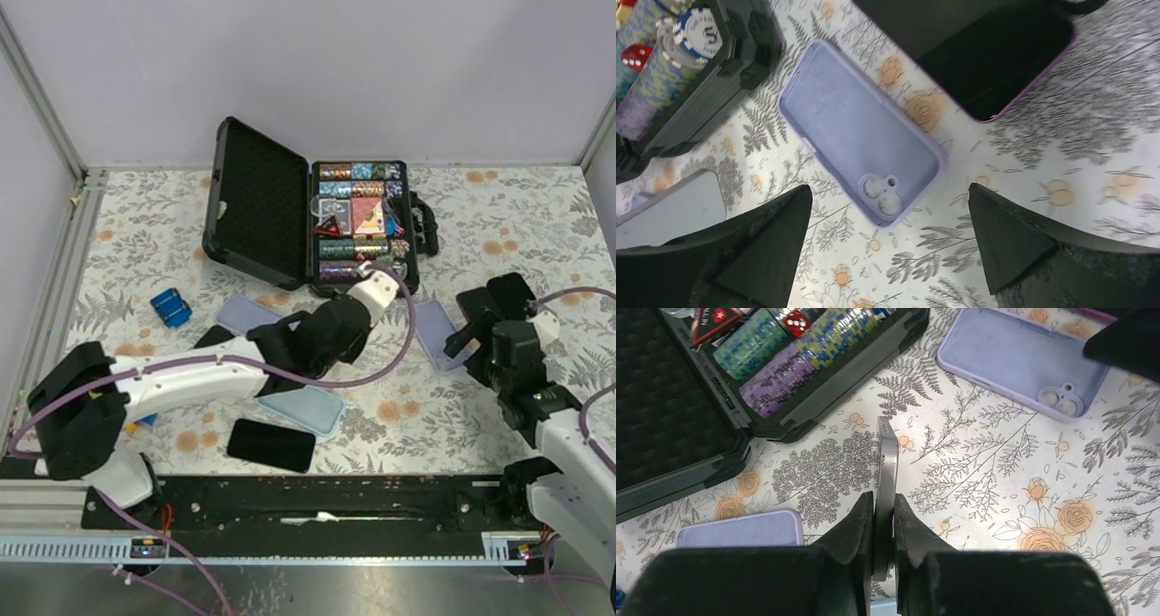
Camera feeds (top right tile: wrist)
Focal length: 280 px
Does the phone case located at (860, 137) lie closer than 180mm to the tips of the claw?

yes

